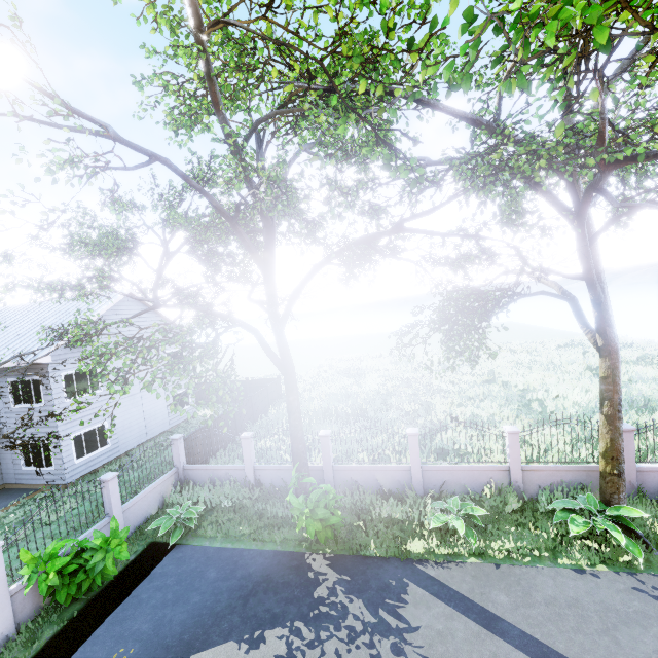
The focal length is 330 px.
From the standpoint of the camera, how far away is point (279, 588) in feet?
28.8

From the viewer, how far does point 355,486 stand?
1244cm

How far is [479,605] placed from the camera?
303 inches

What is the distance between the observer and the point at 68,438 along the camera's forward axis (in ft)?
50.8

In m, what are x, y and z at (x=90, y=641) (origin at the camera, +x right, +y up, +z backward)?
(-5.67, -7.44, -7.84)

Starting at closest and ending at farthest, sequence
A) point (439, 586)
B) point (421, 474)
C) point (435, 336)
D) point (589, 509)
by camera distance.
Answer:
point (439, 586) → point (589, 509) → point (421, 474) → point (435, 336)

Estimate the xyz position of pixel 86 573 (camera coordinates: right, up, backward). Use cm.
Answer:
(-647, -652, -879)

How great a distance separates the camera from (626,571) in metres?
8.24

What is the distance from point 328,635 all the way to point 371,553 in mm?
2589

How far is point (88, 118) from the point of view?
316 inches

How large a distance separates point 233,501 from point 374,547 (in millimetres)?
5930

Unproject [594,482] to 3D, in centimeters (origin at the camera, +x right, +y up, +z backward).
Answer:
(875, -506, -1083)

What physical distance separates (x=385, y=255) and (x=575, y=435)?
47.3 feet

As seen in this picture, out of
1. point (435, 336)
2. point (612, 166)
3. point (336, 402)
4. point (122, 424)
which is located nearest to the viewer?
point (612, 166)

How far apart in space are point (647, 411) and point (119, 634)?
75.9ft

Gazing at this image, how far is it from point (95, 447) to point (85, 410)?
202 centimetres

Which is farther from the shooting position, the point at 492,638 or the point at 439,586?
the point at 439,586

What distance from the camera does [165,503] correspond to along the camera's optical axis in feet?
43.0

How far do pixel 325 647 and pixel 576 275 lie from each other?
1154cm

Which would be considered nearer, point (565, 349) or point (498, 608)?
point (498, 608)

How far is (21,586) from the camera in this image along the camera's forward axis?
8273 mm

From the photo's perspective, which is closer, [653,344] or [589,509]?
[589,509]

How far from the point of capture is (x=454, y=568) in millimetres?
8828
